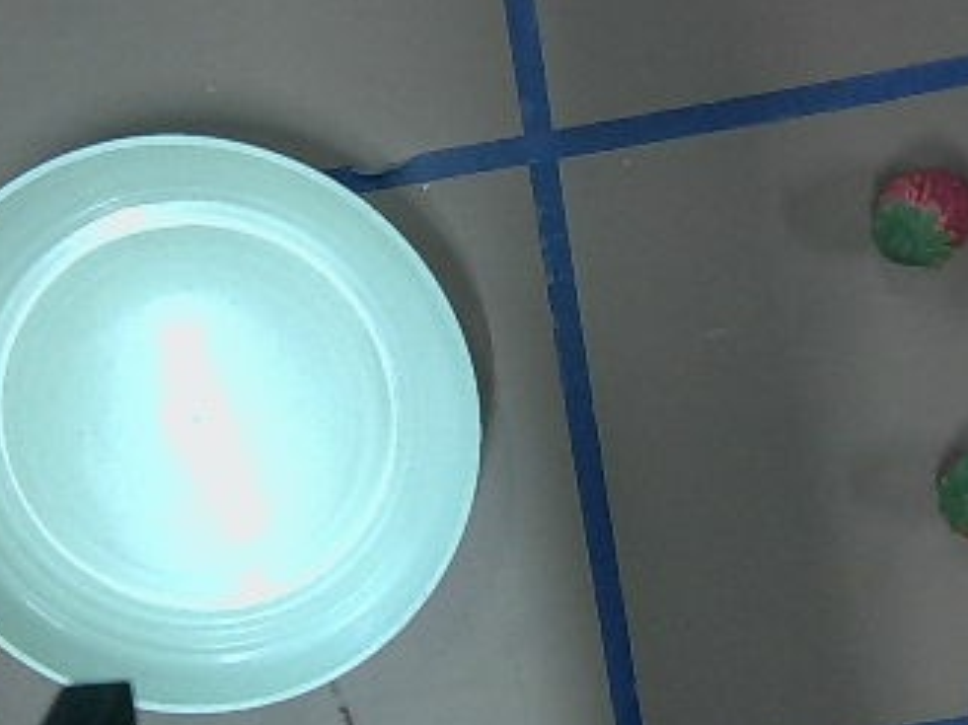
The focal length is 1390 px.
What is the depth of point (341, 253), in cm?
45.6
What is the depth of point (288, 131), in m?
0.461
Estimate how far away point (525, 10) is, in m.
0.454
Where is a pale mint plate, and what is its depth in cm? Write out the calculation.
Location: (182, 418)
Endpoints: (182, 137), (182, 708)
Size in the image = 708 - 137 = 571 px
Actual size ~ 19.5 cm
Depth = focal length * actual size / size in the image = 1390 * 19.5 / 571 = 47.5 cm
